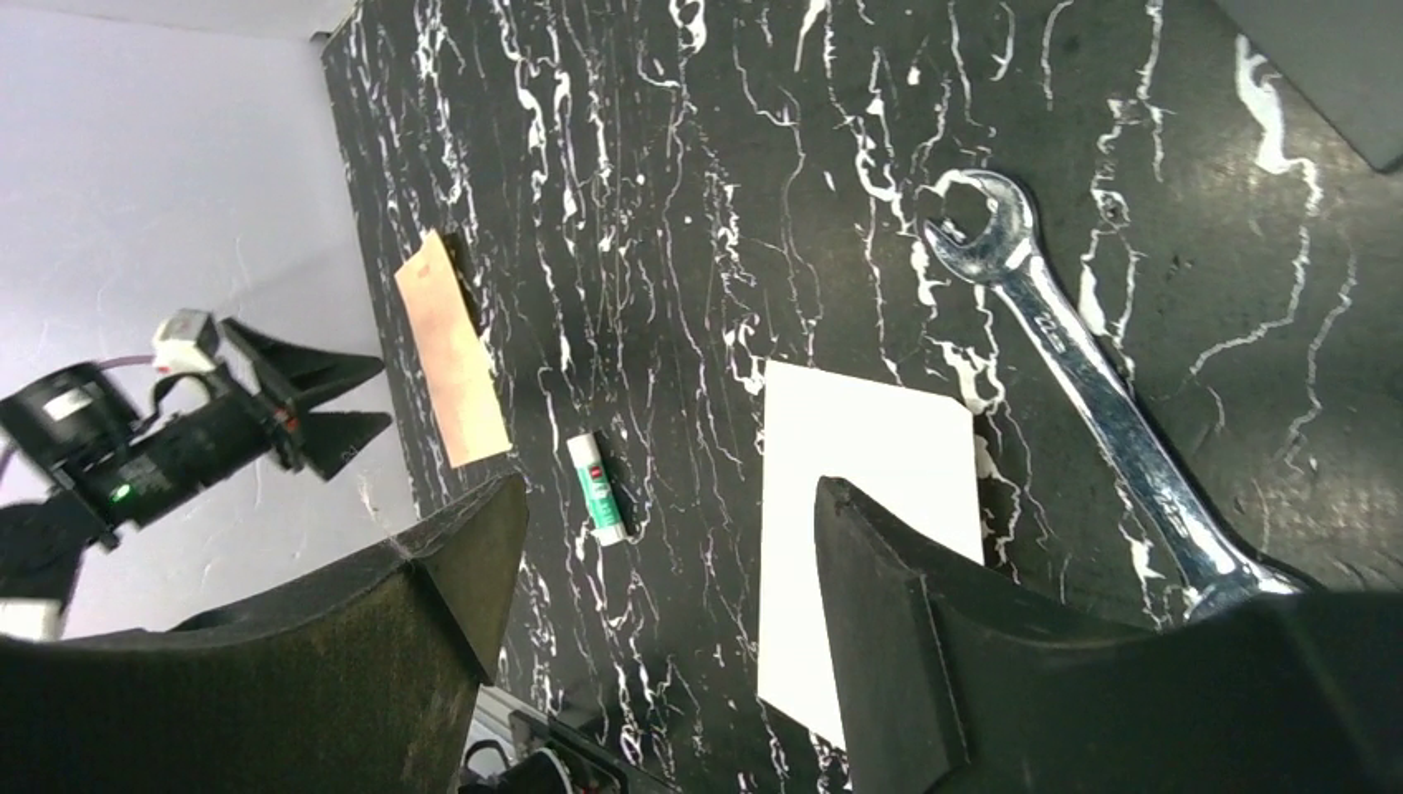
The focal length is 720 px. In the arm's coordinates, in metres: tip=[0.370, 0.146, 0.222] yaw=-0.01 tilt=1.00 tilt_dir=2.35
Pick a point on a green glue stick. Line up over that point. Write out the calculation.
Green glue stick: at (611, 533)
Where the gripper would land: (1058, 365)
Gap right in the picture ≈ -0.291 m
Gap up in the picture ≈ -0.162 m
Picture right, in the arm's axes = (cos(yaw), sin(yaw)) = (cos(-0.01), sin(-0.01)) = (1.000, -0.010)
Picture up, in the arm's axes = (-sin(yaw), cos(yaw)) = (0.010, 1.000)
Move = gap right · picture right + gap up · picture up = -0.291 · (1.000, -0.010) + (-0.162) · (0.010, 1.000) = (-0.293, -0.159) m
Target = tip + move = (0.370, 0.146) + (-0.293, -0.159) = (0.077, -0.013) m
Distance to move = √((-0.293)² + (-0.159)²) = 0.333 m
Lined up before moving (within 0.02 m)? 0.333 ≥ 0.02, so no
